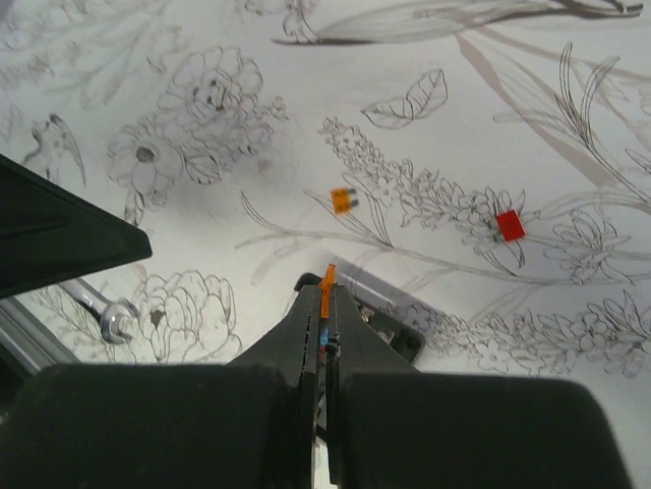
Q: Judge whether the surface at [511, 291] lies more than 50 centimetres away from the camera. Reply YES or NO.
A: NO.
Q: Judge whether the surface at [403, 239] lies more than 13 centimetres away from the camera. Reply YES or NO.
A: YES.
Q: Judge whether the surface at [333, 227] lies more than 10 centimetres away from the camera. Reply YES or NO.
A: YES.
Q: Judge whether the surface at [10, 180] lies more than 10 centimetres away from the camera. Reply YES or NO.
A: YES.
